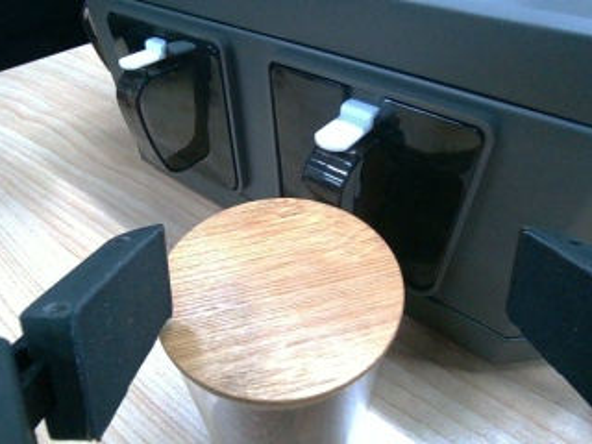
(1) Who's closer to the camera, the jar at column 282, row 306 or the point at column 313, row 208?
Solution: jar at column 282, row 306
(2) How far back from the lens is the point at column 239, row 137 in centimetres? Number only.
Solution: 16.9
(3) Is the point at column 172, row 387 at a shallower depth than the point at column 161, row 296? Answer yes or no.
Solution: no
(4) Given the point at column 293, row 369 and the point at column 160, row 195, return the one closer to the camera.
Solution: point at column 293, row 369
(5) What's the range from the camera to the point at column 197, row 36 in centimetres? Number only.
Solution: 14.7
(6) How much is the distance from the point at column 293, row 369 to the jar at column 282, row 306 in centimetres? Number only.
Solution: 1.5
